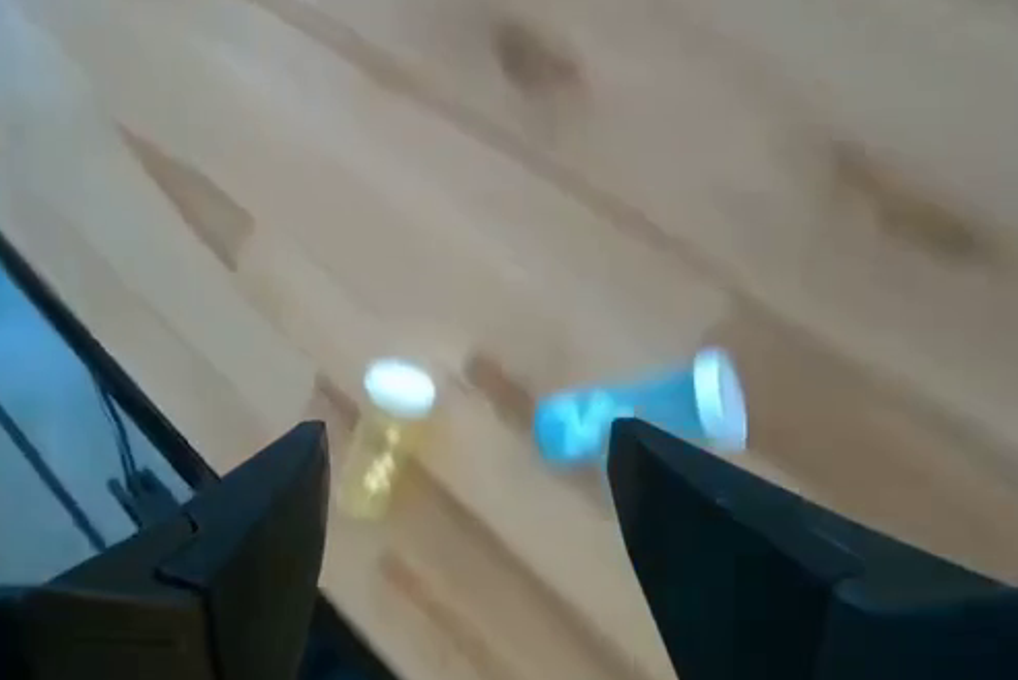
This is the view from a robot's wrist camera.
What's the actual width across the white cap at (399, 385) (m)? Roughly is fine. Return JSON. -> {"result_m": 0.03}
